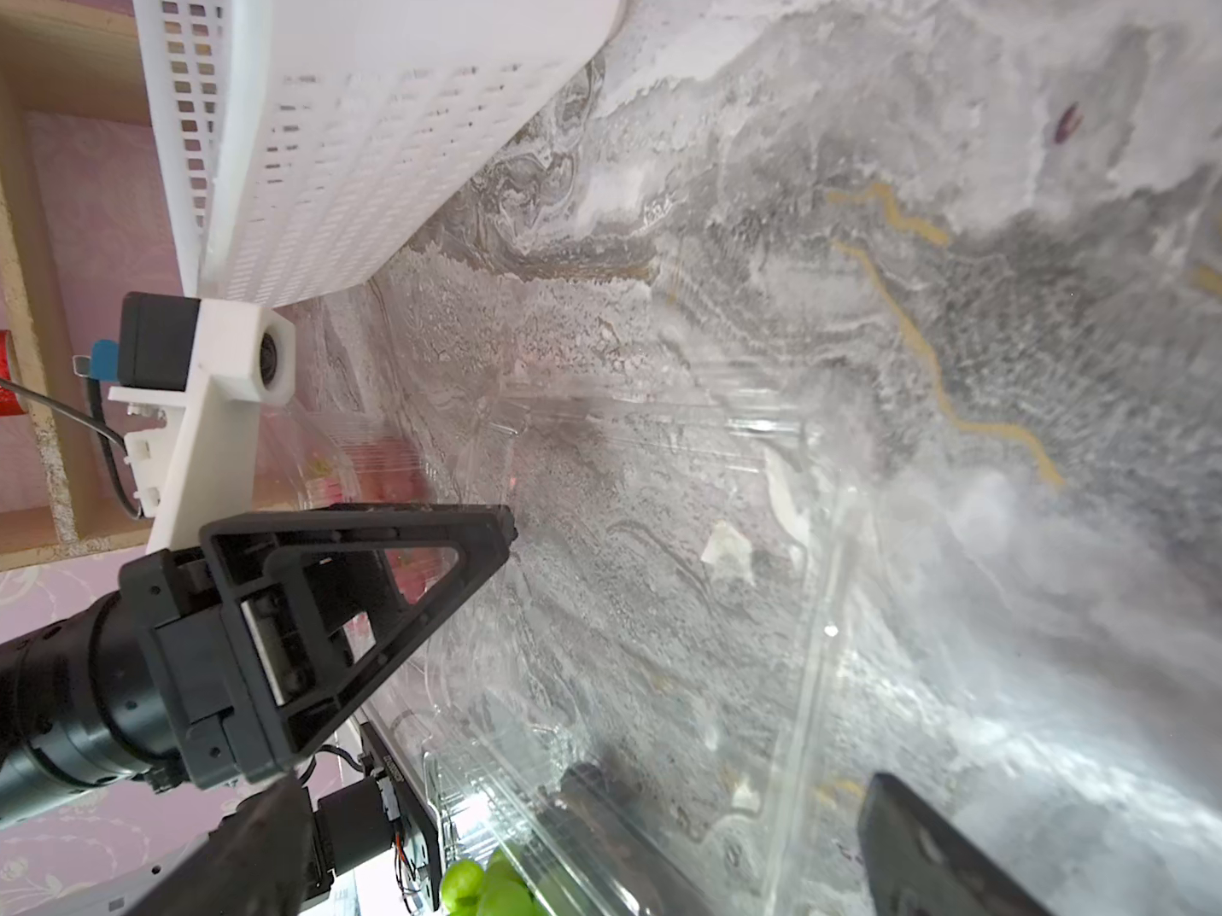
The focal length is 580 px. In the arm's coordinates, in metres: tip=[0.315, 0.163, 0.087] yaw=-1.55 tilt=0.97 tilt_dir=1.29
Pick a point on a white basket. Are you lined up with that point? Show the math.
White basket: at (355, 95)
Spot straight below the gripper: (842, 663)
Gap right in the image ≈ -0.113 m
Gap up in the image ≈ 0.133 m
Image right, in the arm's axes = (cos(yaw), sin(yaw)) = (cos(-1.55), sin(-1.55)) = (0.021, -1.000)
Image up, in the arm's axes = (-sin(yaw), cos(yaw)) = (1.000, 0.021)
Move = gap right × image right + gap up × image up = -0.113 × (0.021, -1.000) + 0.133 × (1.000, 0.021) = (0.131, 0.116) m
Target = tip + move = (0.315, 0.163) + (0.131, 0.116) = (0.446, 0.279) m
Distance to move = √(0.131² + 0.116²) = 0.175 m
Lined up (within 0.02 m)? 0.175 ≥ 0.02, so no
